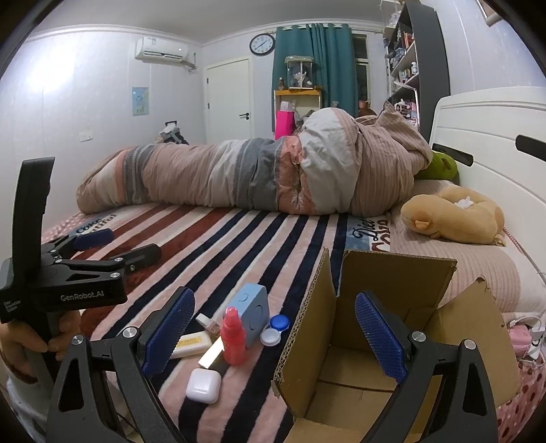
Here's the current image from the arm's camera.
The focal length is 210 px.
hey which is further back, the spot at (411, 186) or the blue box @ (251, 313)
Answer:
the spot at (411, 186)
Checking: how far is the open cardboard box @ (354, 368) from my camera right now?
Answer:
23.7 centimeters
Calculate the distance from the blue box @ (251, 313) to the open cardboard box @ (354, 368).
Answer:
17.1 centimeters
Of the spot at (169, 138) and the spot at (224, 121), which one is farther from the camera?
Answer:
the spot at (224, 121)
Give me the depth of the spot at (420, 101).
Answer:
93.7 centimeters
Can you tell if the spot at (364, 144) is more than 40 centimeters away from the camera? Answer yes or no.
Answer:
yes
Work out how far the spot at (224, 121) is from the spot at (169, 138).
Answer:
124.3 centimeters
